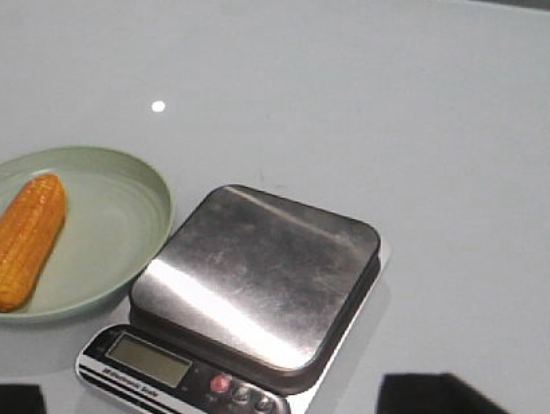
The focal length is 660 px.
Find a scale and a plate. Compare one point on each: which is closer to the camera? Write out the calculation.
Scale: pixel (246, 305), depth ≈ 42.1 cm
Plate: pixel (117, 225), depth ≈ 53.7 cm
Depths: 42.1 < 53.7
Answer: scale
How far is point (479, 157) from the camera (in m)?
0.567
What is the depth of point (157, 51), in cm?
76.3
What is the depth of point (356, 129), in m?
0.614
